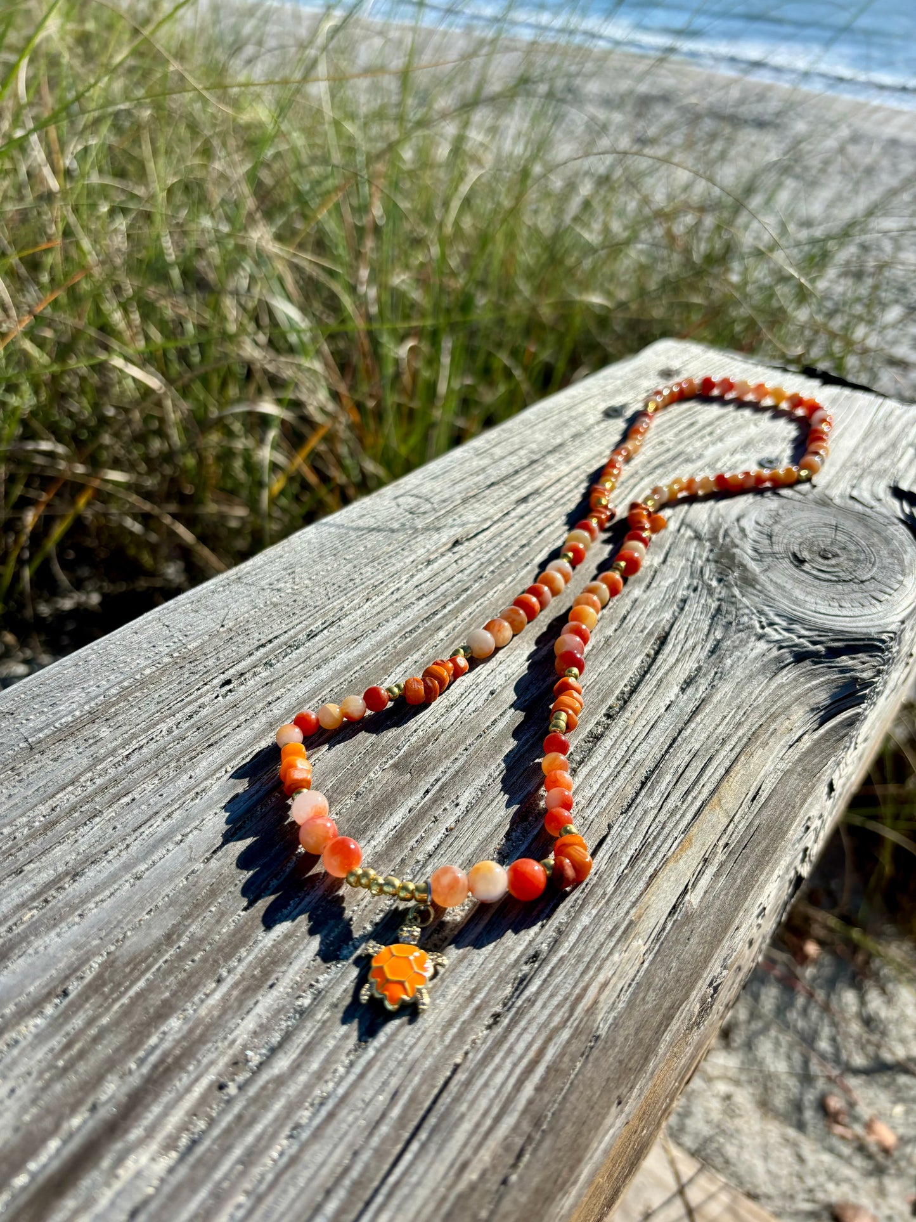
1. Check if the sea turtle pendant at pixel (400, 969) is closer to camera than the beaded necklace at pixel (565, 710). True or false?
true
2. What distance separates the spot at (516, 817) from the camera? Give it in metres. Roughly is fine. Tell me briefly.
The depth of the spot at (516, 817) is 0.22m.
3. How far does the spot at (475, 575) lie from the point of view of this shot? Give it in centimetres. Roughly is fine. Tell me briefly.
The estimated depth of the spot at (475, 575) from the camera is 28cm.
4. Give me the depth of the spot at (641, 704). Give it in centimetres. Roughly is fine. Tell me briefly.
The distance between the lens and the spot at (641, 704) is 25cm.
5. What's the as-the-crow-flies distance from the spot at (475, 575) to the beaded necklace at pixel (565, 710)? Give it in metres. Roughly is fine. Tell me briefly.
Going straight from the spot at (475, 575) to the beaded necklace at pixel (565, 710) covers 0.05m.
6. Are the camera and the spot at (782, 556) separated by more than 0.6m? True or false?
false
